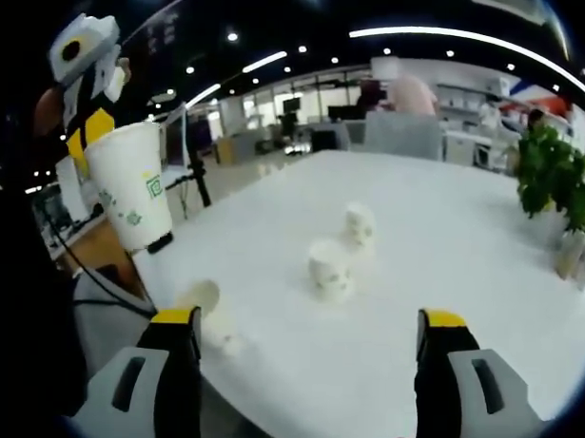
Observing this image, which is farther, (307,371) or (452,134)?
(452,134)

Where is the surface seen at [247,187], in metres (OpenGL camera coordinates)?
(-0.189, 0.132, -0.834)

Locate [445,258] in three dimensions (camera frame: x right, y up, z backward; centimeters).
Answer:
(29.1, -7.6, -30.0)

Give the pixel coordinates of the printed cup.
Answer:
(131, 185)

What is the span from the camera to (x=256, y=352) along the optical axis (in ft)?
0.738

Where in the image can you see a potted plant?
[554, 180]

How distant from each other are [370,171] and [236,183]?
3220 mm

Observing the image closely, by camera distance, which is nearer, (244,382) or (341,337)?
(244,382)

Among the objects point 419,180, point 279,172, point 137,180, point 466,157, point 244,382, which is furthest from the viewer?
point 466,157

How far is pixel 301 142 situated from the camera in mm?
4909

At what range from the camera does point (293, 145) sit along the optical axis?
4.922m

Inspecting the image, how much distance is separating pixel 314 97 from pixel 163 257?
5732 mm

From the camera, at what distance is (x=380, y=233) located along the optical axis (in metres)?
0.412

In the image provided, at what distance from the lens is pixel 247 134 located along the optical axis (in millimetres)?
4856

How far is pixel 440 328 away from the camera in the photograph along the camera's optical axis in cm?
6.6

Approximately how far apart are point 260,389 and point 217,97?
6.550m

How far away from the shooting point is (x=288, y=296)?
1.010 feet

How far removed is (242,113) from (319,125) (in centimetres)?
256.9

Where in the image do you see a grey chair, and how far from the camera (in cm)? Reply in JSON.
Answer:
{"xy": [401, 133], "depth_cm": 94.9}

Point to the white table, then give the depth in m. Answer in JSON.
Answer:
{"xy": [468, 257], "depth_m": 0.282}

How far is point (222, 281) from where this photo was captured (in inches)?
14.27
